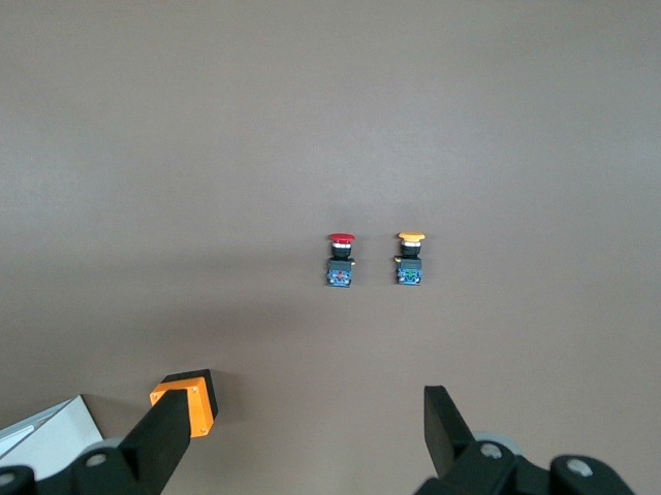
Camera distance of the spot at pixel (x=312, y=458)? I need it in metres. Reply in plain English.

The spot at pixel (x=312, y=458) lies at roughly 0.655 m from the camera.

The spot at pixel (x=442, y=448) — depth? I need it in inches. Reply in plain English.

Relative to the camera, the spot at pixel (x=442, y=448) sits at a depth of 4.9 in.

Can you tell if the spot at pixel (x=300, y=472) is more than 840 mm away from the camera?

No

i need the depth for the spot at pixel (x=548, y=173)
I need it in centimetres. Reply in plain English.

Relative to the camera, the spot at pixel (x=548, y=173) sits at a depth of 61.3 cm.

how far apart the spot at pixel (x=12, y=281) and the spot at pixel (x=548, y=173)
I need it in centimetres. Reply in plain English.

The segment joining the spot at pixel (x=12, y=281) and the spot at pixel (x=548, y=173) has a length of 84.3 cm.

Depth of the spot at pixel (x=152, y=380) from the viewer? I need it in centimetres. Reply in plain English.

The spot at pixel (x=152, y=380) has a depth from the camera of 63.3 cm.

